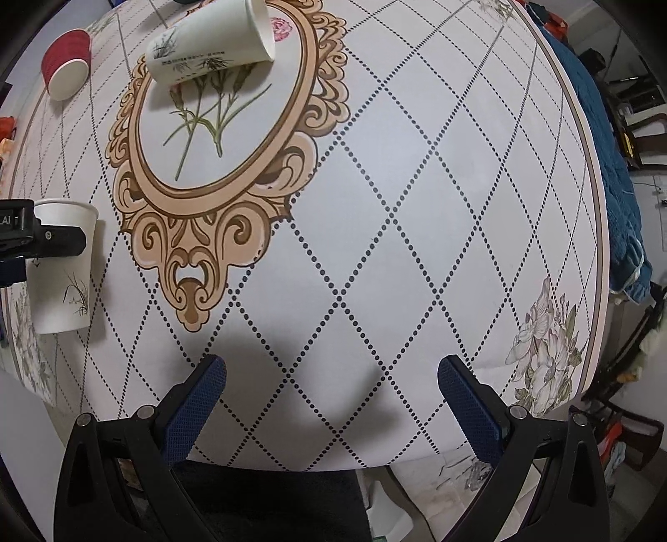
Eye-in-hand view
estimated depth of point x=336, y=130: 15.7 cm
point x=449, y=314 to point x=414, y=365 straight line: 4.4 cm
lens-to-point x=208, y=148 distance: 15.2 cm
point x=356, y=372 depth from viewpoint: 17.2 cm
